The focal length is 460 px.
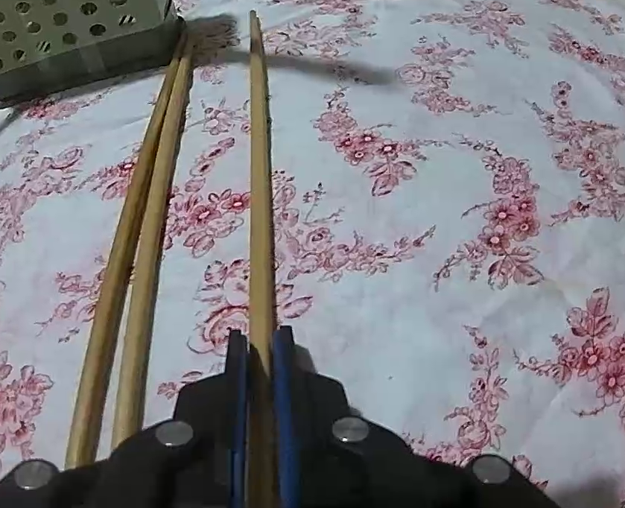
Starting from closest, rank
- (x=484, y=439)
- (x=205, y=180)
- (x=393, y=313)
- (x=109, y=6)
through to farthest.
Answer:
(x=484, y=439) < (x=393, y=313) < (x=205, y=180) < (x=109, y=6)

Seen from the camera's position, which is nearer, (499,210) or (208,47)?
(499,210)

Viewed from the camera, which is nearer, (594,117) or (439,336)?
(439,336)

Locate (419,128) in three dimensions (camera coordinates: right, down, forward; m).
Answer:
(0.046, -0.052, 0.184)

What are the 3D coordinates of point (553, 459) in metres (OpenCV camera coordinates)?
(0.069, 0.057, 0.106)

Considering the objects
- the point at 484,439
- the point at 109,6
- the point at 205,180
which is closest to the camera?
the point at 484,439

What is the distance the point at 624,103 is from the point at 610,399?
15.9cm

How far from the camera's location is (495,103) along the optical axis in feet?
0.627

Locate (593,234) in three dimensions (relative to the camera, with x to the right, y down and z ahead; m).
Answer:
(0.104, -0.006, 0.145)

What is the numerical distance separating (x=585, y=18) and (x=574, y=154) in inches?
6.25

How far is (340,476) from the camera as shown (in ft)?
0.233

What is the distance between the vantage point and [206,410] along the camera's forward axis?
0.083 metres

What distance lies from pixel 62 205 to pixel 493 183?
0.580 feet

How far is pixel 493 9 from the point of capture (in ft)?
0.815

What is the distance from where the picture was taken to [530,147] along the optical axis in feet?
0.569

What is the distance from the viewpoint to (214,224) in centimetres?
16.2

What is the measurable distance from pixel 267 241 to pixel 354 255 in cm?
3.0

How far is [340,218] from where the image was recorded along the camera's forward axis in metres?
0.159

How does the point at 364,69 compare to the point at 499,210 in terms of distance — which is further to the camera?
the point at 364,69

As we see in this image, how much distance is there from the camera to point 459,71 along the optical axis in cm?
20.8

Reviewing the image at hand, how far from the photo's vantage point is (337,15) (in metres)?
0.248

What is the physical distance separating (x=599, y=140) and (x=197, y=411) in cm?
19.4

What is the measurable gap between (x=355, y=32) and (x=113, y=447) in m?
0.232
